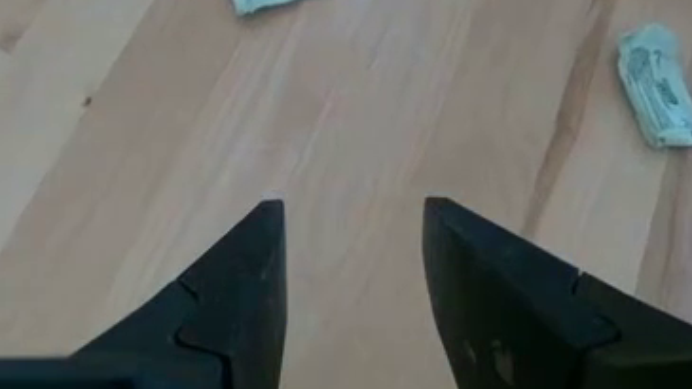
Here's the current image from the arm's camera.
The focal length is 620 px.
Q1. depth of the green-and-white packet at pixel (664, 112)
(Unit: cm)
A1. 25.6 cm

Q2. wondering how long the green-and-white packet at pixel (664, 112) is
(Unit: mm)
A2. 54 mm

